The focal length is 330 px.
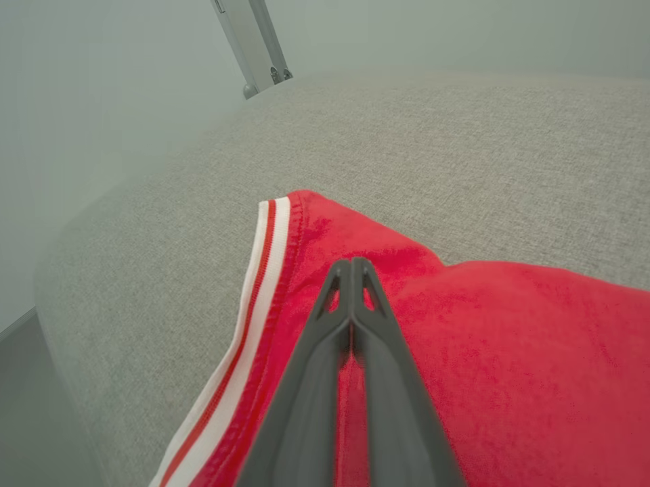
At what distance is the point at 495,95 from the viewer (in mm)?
280

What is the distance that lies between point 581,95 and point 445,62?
441 millimetres

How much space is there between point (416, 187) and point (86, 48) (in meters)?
0.717

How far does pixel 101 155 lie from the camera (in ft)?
2.194

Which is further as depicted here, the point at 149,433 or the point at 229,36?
the point at 229,36

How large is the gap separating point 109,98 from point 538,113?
2.435 feet

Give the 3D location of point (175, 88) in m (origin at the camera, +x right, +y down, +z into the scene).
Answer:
(-0.332, -0.344, 0.742)

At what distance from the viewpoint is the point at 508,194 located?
194 millimetres

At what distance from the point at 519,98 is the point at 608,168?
0.357 ft

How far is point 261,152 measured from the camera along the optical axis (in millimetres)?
336

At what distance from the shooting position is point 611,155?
19.4cm

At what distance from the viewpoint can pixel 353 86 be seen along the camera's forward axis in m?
0.388

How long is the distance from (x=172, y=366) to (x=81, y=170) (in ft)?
2.094

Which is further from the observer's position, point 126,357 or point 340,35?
point 340,35

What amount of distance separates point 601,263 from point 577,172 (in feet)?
0.228

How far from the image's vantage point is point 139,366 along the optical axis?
0.196 meters

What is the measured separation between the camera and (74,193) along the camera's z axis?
64.8 cm

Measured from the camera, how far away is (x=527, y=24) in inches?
19.77

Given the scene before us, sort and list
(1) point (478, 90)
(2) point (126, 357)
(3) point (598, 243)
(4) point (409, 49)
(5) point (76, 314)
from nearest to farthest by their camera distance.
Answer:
(3) point (598, 243) < (2) point (126, 357) < (5) point (76, 314) < (1) point (478, 90) < (4) point (409, 49)

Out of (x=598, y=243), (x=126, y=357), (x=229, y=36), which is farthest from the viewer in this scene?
(x=229, y=36)

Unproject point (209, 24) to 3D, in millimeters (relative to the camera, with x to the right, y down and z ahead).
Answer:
(-267, -506, 766)

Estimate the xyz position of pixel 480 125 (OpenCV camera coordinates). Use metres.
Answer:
(0.120, -0.092, 0.253)

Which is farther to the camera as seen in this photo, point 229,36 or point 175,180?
point 229,36
